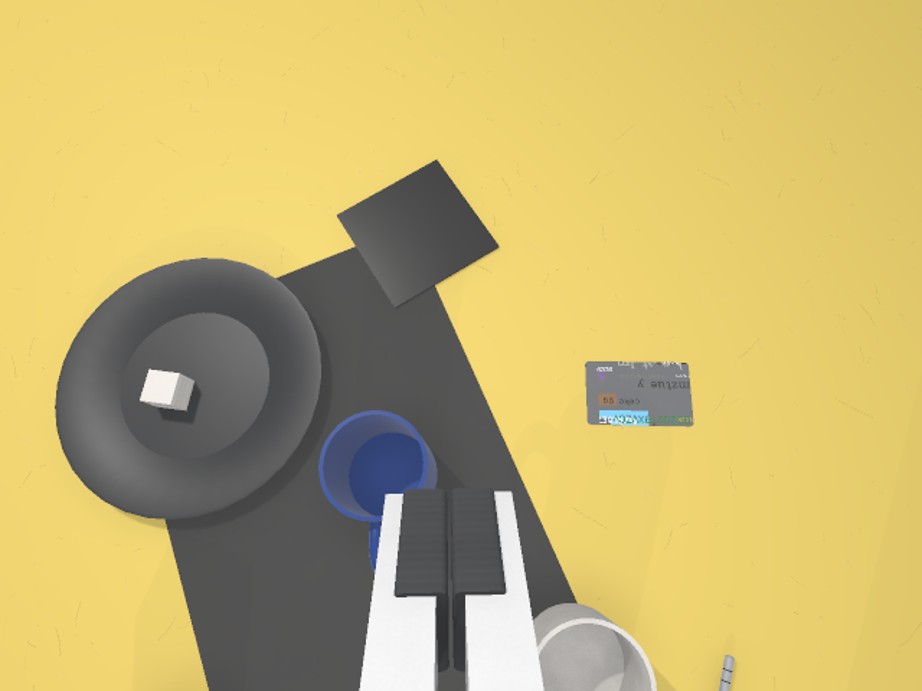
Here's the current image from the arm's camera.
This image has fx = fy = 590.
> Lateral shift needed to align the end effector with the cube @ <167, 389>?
22.5 cm left
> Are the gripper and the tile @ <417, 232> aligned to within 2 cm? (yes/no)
no
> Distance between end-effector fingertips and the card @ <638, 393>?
37.3 cm
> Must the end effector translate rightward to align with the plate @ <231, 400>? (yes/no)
no
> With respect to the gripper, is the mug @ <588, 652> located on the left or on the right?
right
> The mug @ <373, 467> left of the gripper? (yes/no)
yes
